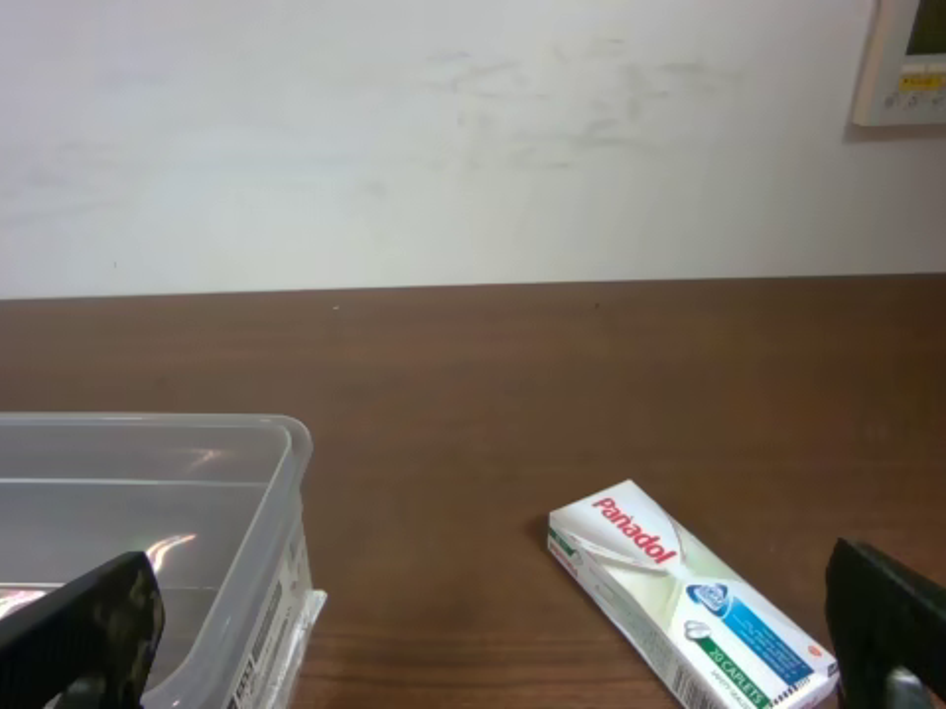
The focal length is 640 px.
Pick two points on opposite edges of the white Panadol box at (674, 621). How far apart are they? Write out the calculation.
Real size ~ 5.2 cm
Edge pixels: (644, 656), (725, 564)
Size in pixels = sqrt((725 - 644)**2 + (656 - 564)**2) = 123 px
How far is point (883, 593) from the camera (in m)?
0.077
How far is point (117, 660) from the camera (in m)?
0.080
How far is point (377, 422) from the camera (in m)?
0.432
